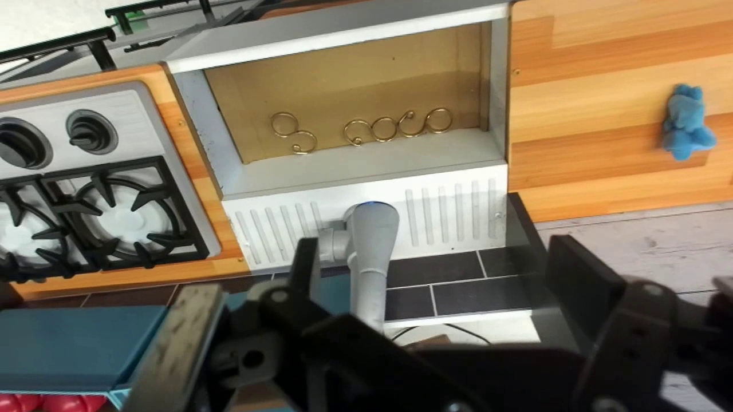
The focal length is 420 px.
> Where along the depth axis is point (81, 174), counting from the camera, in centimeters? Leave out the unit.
44.3
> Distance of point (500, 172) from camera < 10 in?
no
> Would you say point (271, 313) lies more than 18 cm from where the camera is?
no
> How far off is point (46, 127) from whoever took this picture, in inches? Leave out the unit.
16.7
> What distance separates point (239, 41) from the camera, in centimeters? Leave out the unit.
43.8
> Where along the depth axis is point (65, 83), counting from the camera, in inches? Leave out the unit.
16.2
